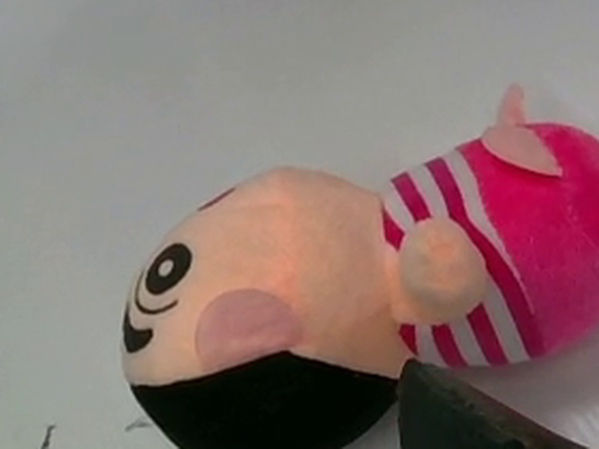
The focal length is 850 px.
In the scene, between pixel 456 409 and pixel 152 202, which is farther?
pixel 152 202

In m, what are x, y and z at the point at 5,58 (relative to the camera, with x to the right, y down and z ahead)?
(-0.186, -0.106, 0.523)

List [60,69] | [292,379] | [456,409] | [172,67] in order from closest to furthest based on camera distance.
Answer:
[456,409] → [292,379] → [172,67] → [60,69]

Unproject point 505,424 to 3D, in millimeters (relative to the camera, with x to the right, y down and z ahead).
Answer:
(27, 26, 113)

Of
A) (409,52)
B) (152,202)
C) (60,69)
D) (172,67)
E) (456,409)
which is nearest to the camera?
(456,409)

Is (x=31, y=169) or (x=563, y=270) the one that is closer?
(x=563, y=270)

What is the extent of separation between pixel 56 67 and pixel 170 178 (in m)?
0.132

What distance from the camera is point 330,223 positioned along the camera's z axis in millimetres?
268

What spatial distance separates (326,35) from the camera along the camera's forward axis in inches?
16.42

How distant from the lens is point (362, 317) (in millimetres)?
256

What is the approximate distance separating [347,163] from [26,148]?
0.666 feet

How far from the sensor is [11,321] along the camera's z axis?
1.390ft

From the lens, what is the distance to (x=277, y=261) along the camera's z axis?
257 millimetres

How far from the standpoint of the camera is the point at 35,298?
42.3cm

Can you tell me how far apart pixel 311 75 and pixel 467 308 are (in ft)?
0.624

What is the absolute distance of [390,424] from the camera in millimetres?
319

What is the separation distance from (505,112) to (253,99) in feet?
0.460

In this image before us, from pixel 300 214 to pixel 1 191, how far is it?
0.869 ft

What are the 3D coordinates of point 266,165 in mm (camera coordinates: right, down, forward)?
(-16, -27, 398)

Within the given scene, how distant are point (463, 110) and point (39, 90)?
25.8cm

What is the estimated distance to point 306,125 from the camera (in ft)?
1.307

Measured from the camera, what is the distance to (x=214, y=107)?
1.404 ft

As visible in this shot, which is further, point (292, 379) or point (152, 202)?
point (152, 202)
